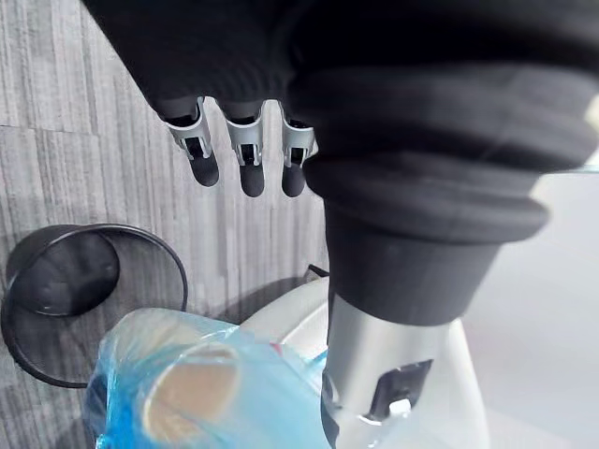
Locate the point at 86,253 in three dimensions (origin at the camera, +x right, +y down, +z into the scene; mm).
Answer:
(-400, 39, 513)

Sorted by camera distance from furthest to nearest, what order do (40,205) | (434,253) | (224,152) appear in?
(224,152) > (40,205) > (434,253)

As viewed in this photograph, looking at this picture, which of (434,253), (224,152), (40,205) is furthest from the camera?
(224,152)

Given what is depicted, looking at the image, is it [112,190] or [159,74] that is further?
[112,190]

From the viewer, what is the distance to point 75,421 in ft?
1.78

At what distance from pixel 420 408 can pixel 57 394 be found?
94.1cm

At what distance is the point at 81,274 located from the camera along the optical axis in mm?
516

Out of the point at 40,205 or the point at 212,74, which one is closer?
the point at 212,74

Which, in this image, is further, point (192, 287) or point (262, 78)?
point (192, 287)

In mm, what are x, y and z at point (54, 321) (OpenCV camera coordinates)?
(-449, 159, 502)

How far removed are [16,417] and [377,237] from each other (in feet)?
2.41

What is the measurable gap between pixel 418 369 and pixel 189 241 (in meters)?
0.66

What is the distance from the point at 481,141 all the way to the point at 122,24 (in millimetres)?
80

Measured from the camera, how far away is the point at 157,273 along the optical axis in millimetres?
577

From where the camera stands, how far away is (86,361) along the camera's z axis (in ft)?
1.79

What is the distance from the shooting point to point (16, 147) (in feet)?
1.38

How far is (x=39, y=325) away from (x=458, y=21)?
0.69 m

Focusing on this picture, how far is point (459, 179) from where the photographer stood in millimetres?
54

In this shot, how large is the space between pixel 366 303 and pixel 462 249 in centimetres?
2.5

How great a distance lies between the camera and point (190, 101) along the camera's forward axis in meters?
0.10

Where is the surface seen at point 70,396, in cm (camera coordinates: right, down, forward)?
(-45.0, 31.2, 53.4)

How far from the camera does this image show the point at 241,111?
11.9 centimetres

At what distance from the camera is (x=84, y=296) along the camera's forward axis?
52.6 centimetres
